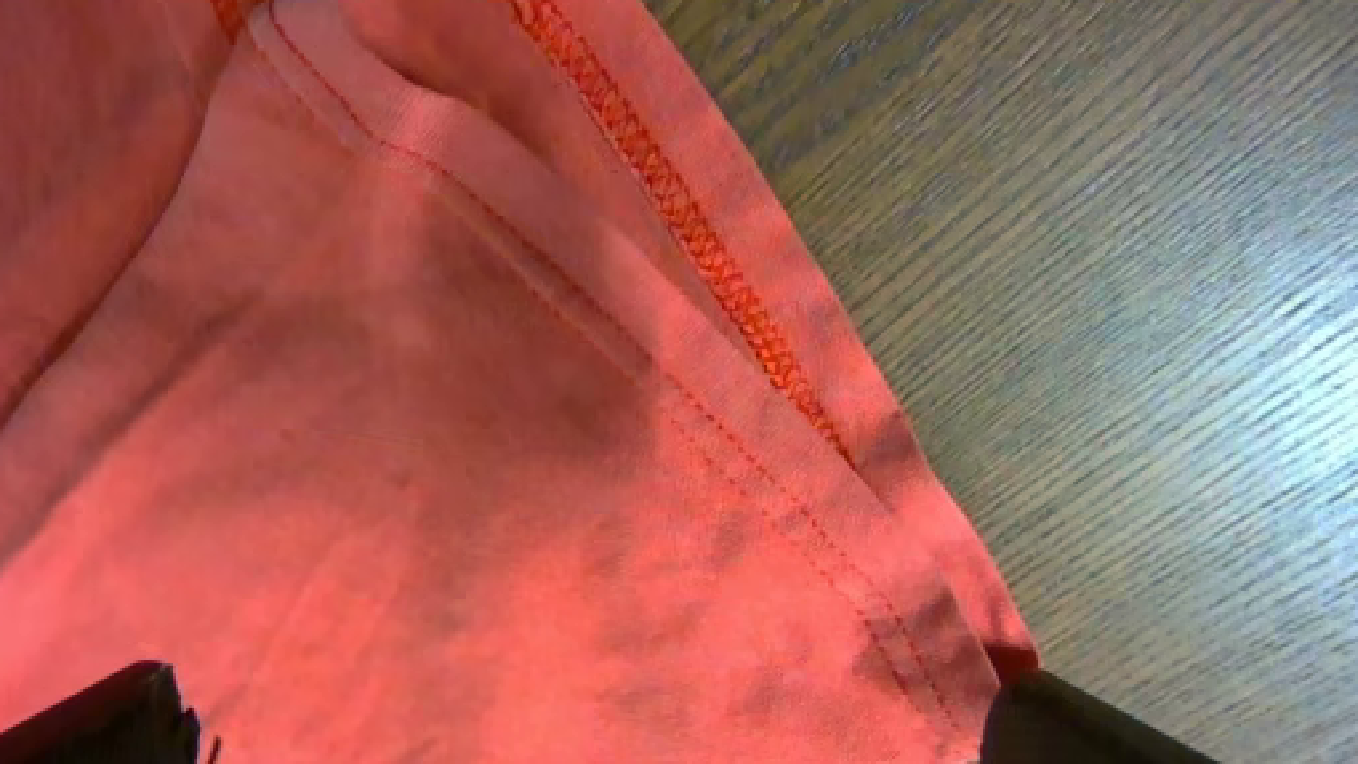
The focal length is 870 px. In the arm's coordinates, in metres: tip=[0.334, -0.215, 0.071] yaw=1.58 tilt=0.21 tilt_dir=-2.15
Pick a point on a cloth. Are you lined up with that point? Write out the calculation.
Cloth: pixel (312, 374)
Going straight down, the gripper lands at: (656, 465)
Gap right in the picture ≈ -0.068 m
Gap up in the picture ≈ 0.014 m
Picture right, in the arm's axes = (cos(yaw), sin(yaw)) = (cos(1.58), sin(1.58)) = (-0.009, 1.000)
Picture up, in the arm's axes = (-sin(yaw), cos(yaw)) = (-1.000, -0.009)
Move = gap right × picture right + gap up × picture up = -0.068 × (-0.009, 1.000) + 0.014 × (-1.000, -0.009) = (-0.013, -0.068) m
New position = tip + move = (0.334, -0.215) + (-0.013, -0.068) = (0.321, -0.283) m
Distance to move = √((-0.013)² + (-0.068)²) = 0.069 m
Lined up (within 0.02 m)? 0.069 ≥ 0.02, so no
